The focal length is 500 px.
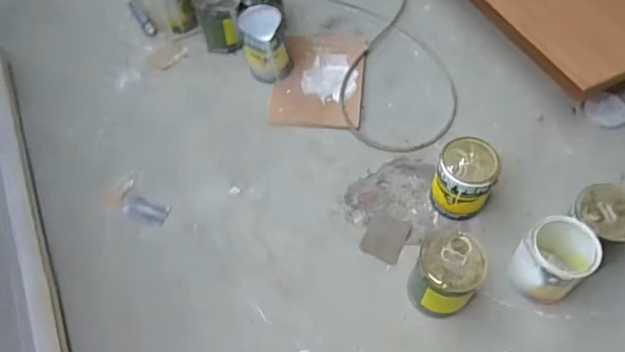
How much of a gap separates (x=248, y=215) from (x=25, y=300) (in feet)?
1.950

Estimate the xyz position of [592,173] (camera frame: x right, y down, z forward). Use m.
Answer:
(0.825, -0.008, 1.481)

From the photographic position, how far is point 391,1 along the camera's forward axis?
1878 mm

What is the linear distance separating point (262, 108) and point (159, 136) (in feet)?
1.126

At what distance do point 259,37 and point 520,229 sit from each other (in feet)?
3.147

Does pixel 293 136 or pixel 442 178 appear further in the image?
pixel 293 136

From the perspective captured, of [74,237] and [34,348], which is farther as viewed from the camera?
[74,237]

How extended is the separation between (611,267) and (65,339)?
54.56 inches

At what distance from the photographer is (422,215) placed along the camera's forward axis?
1456 mm

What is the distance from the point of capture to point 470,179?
4.260 feet

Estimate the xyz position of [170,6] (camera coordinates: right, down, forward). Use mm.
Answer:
(-479, -573, 1689)

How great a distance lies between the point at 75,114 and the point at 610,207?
1576mm

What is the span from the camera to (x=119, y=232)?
1428 mm

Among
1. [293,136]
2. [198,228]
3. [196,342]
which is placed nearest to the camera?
[196,342]

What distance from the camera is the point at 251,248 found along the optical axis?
1.423 metres

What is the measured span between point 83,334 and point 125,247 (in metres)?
0.249

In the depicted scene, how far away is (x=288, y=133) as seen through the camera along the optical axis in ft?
5.270

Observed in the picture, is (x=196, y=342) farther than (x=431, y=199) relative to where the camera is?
No

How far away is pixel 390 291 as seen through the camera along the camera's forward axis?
1.354m

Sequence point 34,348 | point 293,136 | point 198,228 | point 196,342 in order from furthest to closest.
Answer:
point 293,136, point 198,228, point 196,342, point 34,348

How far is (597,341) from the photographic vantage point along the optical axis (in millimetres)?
1237

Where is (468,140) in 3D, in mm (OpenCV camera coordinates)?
(420, -96, 1351)

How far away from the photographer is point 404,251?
1399 mm
